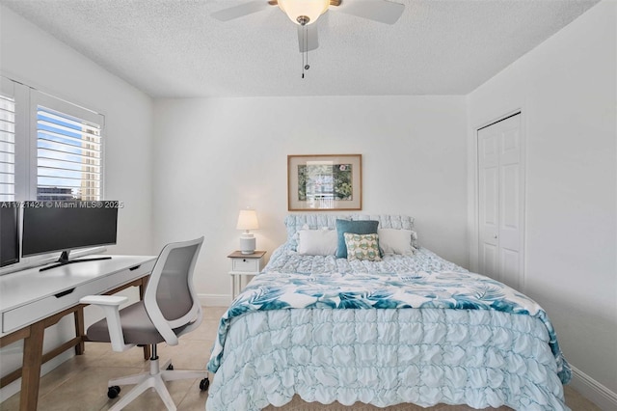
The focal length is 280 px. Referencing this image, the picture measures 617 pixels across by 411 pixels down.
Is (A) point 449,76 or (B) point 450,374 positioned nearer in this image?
(B) point 450,374

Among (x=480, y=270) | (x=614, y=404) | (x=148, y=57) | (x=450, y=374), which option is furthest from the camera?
(x=480, y=270)

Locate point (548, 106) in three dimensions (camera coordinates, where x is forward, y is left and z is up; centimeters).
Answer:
(233, -197, 81)

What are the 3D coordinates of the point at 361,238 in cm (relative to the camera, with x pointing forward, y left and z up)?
(280, -52, -33)

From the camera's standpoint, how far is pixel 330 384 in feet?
4.60

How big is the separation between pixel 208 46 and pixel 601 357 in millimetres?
3693

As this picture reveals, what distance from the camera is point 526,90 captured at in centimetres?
256

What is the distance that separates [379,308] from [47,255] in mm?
2523

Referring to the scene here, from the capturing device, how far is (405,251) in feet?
9.66

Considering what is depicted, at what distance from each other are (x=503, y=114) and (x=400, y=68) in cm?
115

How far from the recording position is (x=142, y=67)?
9.20 ft

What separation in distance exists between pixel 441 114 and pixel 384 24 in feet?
5.98

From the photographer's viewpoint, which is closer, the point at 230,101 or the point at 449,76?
the point at 449,76

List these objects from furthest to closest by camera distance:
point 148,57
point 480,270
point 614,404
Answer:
1. point 480,270
2. point 148,57
3. point 614,404

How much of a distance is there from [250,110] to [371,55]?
66.4 inches

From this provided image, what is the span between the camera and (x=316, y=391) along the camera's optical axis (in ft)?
4.60

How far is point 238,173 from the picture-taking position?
364cm

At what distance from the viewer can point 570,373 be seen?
4.84 feet

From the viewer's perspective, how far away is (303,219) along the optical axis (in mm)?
3434

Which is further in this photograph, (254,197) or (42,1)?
(254,197)

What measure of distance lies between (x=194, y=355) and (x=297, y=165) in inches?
90.8

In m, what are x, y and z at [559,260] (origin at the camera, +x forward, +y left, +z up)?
(2.23, -1.97, -0.43)

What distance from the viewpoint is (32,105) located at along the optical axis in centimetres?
214
